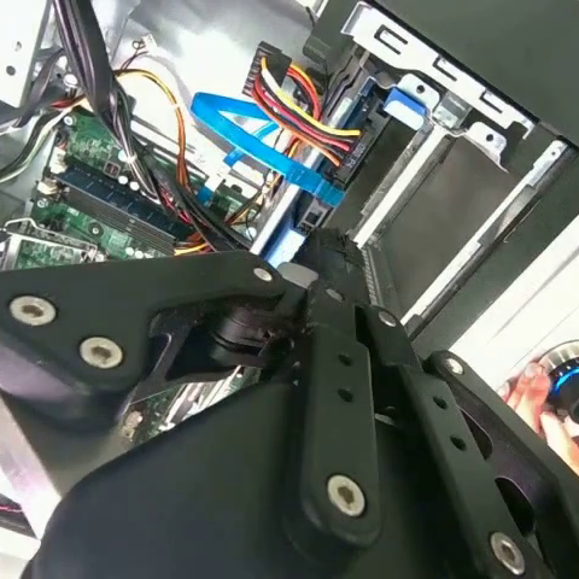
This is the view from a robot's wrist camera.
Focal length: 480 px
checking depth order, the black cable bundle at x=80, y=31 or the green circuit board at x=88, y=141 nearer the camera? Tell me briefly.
The black cable bundle.

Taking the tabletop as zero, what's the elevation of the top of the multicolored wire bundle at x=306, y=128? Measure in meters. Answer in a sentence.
It reaches 0.158 meters.

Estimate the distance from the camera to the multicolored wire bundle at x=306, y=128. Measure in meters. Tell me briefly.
Approximately 0.197 meters.

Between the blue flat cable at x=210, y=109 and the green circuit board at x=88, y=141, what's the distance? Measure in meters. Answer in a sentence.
They're about 0.177 meters apart.

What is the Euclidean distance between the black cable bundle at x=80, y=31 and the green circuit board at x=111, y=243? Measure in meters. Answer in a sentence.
My estimate is 0.201 meters.

